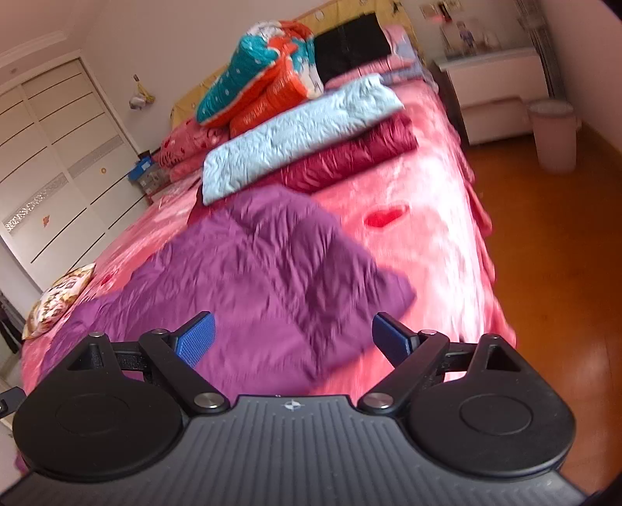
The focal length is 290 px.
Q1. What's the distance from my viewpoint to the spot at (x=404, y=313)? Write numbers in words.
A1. Twenty-two centimetres.

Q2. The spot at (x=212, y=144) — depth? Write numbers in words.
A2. One hundred forty-nine centimetres.

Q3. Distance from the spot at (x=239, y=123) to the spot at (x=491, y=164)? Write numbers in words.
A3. One hundred twenty-seven centimetres.

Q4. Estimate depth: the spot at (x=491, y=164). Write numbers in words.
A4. One hundred twelve centimetres.

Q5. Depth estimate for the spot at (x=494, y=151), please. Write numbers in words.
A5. One hundred nineteen centimetres.

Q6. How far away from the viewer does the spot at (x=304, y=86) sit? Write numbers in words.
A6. One hundred eleven centimetres.

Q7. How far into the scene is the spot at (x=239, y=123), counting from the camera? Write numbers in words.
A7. One hundred thirty-seven centimetres.

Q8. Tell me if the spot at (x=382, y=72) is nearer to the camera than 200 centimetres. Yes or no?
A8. Yes.

